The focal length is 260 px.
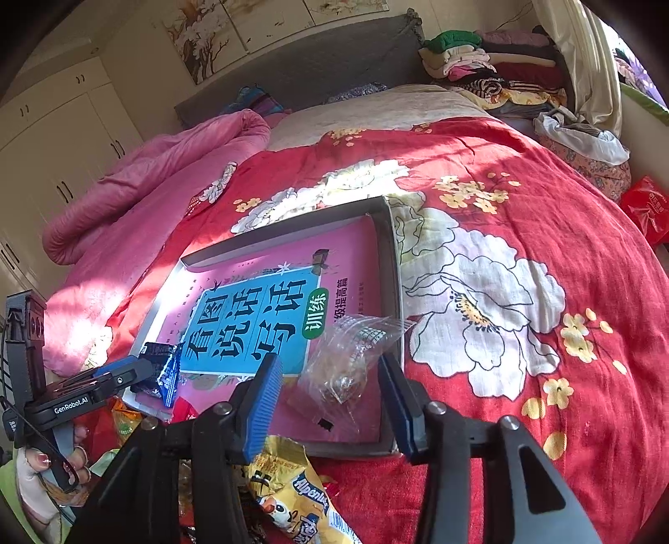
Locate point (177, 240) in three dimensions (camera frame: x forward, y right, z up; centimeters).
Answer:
(44.3, -31.2, 10.5)

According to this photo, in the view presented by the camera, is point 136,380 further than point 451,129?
No

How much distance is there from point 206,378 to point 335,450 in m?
0.151

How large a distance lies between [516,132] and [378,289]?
432 mm

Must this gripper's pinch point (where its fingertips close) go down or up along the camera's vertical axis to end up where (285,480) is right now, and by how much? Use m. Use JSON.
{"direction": "down", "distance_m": 0.039}

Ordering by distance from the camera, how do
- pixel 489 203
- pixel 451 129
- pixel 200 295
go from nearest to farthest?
pixel 489 203
pixel 200 295
pixel 451 129

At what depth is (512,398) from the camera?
121mm

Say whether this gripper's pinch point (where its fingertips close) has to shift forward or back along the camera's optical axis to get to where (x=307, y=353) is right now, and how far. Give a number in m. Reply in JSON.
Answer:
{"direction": "forward", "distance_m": 0.062}

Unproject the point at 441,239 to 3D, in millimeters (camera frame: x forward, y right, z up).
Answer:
(206, 96, 46)

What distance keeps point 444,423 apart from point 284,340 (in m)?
0.162

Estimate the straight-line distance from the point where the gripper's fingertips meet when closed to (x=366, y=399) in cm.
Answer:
2.8

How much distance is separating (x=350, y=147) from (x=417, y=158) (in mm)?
164

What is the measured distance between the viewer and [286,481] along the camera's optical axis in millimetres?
82

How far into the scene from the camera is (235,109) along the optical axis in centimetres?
154.6

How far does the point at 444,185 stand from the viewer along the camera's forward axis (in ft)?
0.916

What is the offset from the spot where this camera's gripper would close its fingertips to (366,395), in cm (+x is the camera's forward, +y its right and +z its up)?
(0.2, 1.8, -1.9)

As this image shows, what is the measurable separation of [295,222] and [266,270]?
6.3 centimetres

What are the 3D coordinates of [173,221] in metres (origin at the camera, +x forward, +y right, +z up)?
(0.497, -0.366, 0.165)

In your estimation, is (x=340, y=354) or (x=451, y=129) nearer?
(x=340, y=354)

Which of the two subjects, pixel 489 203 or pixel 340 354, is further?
pixel 489 203

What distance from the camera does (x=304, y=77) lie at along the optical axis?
4.532ft

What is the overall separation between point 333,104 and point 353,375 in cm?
160.5

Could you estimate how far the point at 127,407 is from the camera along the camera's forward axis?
182mm

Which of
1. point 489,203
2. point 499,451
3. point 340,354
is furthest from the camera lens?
point 489,203

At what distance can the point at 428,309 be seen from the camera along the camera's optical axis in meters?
0.176

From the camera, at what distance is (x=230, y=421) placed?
0.066 meters

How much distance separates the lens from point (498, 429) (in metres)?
0.059
